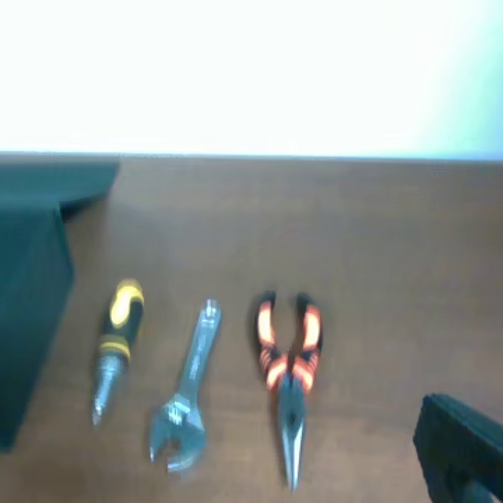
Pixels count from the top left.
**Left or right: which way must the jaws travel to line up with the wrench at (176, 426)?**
The lateral correction needed for the wrench at (176, 426) is to the left.

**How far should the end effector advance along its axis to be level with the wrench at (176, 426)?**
Along the tool axis, the wrench at (176, 426) sits beyond the tool tip by 15.7 cm.

